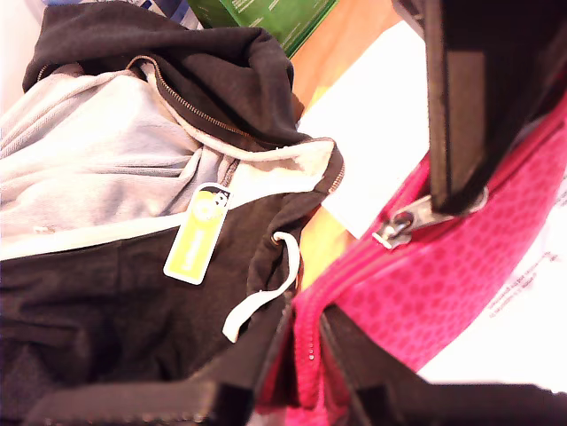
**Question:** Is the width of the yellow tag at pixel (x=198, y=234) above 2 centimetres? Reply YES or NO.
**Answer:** YES.

